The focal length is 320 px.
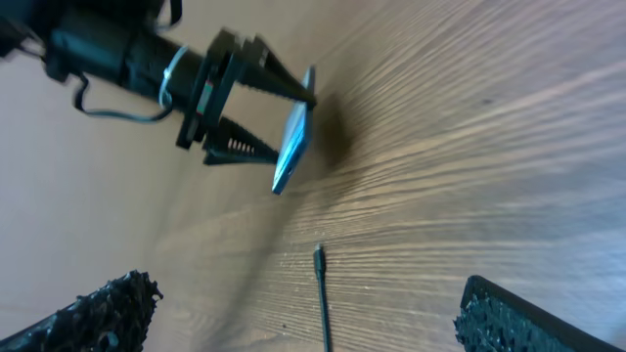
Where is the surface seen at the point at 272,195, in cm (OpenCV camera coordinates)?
(-5.0, 2.8, 42.8)

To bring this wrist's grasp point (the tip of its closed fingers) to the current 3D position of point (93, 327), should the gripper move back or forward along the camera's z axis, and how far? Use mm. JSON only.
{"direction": "back", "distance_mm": 25}

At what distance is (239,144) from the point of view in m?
0.334

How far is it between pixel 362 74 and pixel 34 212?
2.899 feet

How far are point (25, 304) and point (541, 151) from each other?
3.346 feet

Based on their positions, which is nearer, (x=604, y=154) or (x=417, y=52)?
(x=604, y=154)

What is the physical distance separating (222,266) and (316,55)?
1.160ft

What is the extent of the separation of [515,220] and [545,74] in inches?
3.74

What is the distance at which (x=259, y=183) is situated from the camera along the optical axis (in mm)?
479

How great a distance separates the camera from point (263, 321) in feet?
1.100

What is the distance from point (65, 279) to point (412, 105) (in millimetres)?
931

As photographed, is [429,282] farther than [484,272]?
Yes

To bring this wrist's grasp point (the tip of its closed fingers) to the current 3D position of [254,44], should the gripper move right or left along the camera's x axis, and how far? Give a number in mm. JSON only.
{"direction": "left", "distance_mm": 46}

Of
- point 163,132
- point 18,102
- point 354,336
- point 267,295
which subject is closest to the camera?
point 354,336

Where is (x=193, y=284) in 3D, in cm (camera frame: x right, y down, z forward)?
(-20.2, 19.0, 54.5)

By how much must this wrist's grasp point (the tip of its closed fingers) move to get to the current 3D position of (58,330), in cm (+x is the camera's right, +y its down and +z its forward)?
(-4.9, -0.4, -3.3)

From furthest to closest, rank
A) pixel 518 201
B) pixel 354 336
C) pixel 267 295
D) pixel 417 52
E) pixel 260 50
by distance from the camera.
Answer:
pixel 267 295 > pixel 417 52 > pixel 260 50 > pixel 354 336 > pixel 518 201

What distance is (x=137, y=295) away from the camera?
86 millimetres

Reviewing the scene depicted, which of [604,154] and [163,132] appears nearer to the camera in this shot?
[604,154]

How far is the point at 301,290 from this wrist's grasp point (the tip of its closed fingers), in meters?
0.224

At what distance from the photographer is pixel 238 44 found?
25.9cm

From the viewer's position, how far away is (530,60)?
207mm

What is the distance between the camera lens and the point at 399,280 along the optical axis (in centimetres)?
22.4

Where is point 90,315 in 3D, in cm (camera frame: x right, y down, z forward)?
(-4.8, 3.1, 6.9)

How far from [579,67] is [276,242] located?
31.0cm

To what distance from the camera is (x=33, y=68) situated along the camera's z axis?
33.76 inches

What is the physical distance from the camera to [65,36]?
23.3 centimetres
